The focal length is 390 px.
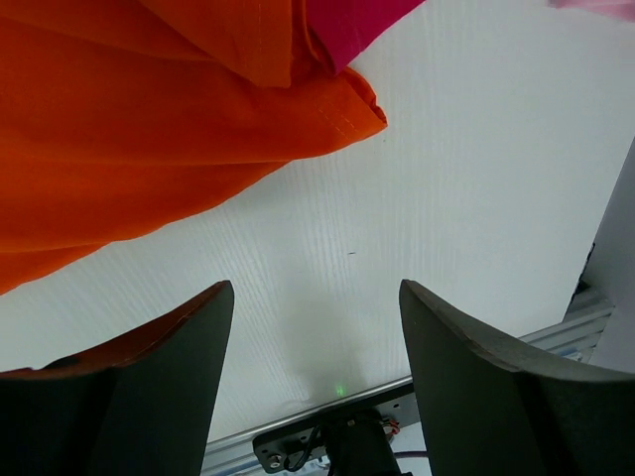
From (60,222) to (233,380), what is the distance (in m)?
0.188

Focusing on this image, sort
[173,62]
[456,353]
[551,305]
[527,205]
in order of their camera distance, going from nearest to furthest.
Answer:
[456,353], [173,62], [527,205], [551,305]

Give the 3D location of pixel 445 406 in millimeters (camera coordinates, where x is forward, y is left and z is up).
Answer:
(98, -33, -42)

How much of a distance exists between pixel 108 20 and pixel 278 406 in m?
0.326

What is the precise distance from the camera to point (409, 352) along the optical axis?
13.8 cm

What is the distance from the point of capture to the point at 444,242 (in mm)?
292

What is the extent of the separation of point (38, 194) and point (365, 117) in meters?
0.164

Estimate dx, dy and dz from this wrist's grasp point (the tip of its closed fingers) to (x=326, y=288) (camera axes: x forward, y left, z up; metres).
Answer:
(0.138, -0.007, -0.016)

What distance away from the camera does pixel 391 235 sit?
27.4 cm

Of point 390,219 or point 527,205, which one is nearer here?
point 390,219

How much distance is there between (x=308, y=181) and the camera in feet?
0.755

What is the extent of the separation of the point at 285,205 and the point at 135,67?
0.105 metres

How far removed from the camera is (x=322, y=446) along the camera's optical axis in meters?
0.421

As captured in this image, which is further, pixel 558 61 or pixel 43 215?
pixel 558 61

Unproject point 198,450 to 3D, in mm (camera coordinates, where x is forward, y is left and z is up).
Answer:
(110, 34, -60)

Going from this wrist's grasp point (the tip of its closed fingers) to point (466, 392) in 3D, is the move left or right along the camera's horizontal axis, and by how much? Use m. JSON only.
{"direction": "right", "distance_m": 0.034}

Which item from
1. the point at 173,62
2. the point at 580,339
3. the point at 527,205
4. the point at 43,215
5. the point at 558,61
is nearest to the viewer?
the point at 173,62

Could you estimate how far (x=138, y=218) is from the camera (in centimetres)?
20.8

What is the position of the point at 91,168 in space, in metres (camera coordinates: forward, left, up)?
(0.186, 0.110, 0.037)

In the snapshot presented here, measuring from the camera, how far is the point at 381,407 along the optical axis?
40.4 cm

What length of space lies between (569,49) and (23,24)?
271mm

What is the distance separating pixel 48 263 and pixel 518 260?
341mm

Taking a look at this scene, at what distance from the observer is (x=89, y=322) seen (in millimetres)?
248

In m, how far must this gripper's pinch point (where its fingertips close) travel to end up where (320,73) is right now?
0.100

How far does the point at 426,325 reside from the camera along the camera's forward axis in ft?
0.381

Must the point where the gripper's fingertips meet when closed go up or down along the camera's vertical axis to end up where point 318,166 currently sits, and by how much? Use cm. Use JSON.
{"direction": "up", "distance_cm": 6.3}

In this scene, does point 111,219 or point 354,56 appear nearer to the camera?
point 354,56
